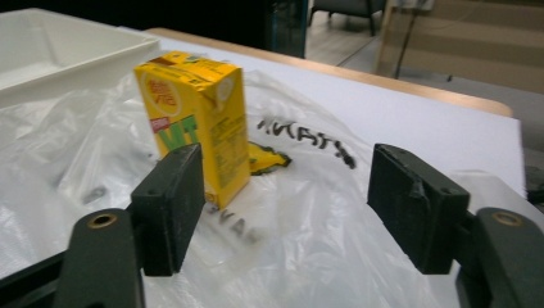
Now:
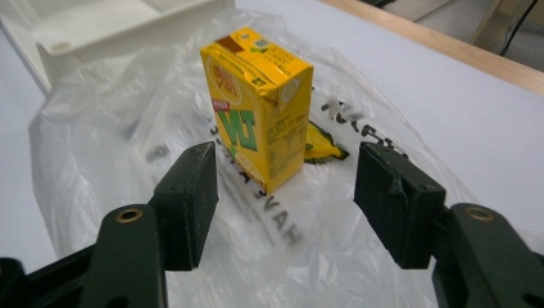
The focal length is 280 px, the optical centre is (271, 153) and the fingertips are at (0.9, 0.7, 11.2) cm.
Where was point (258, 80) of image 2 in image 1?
[194, 80]
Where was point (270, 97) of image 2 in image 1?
[208, 94]
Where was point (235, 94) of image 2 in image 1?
[173, 103]
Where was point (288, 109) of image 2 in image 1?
[226, 110]
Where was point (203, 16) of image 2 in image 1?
[129, 62]
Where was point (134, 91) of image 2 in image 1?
[61, 133]
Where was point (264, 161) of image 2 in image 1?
[212, 165]
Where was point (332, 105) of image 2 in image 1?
[267, 121]
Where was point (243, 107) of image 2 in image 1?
[183, 114]
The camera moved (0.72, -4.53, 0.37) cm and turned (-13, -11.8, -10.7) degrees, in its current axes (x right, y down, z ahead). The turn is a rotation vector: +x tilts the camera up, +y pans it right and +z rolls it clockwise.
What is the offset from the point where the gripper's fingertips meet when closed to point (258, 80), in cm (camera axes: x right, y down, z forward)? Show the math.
In image 1: (194, 80)
Lens distortion: small
Without the rotation = (194, 80) rotated by (13, 11.8, 10.7) degrees = (271, 1)
Shift in y = 1 - 80 = -79 px
Pixels from centre = 1 - 153 = -152 px
Depth = (focal length · move down - pixels from centre · move ahead) / shift = (280 · (-4.53) - (-152) · 0.37) / (-79) = (-1268.4 - (-56.24)) / (-79) = -1212.16 / (-79) = 15.3 cm
Right of the camera = (x - centre x) · depth / focal length = (258 - 271) · 15.3 / 280 = -0.7 cm
Down from the camera = (y - centre y) · depth / focal length = (80 - 153) · 15.3 / 280 = -4.0 cm
Offset = (right, down, depth) - fingertips = (-0.7, -4.0, 15.3) - (0.9, 0.7, 11.2) = (-1.6, -4.7, 4.1) cm
Between the fingers? no
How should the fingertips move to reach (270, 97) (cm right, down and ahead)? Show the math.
In image 1: (208, 94)
Lens distortion: small
Without the rotation = (208, 94) rotated by (13, 11.8, 10.7) degrees = (283, 19)
Shift in y = 19 - 97 = -78 px
Pixels from centre = 19 - 153 = -134 px
Depth = (focal length · move down - pixels from centre · move ahead) / shift = (280 · (-4.53) - (-134) · 0.37) / (-78) = (-1268.4 - (-49.58)) / (-78) = -1218.82 / (-78) = 15.6 cm
Right of the camera = (x - centre x) · depth / focal length = (270 - 271) · 15.6 / 280 = -0.1 cm
Down from the camera = (y - centre y) · depth / focal length = (97 - 153) · 15.6 / 280 = -3.1 cm
Offset = (right, down, depth) - fingertips = (-0.1, -3.1, 15.6) - (0.9, 0.7, 11.2) = (-1.0, -3.8, 4.4) cm
Between the fingers? no
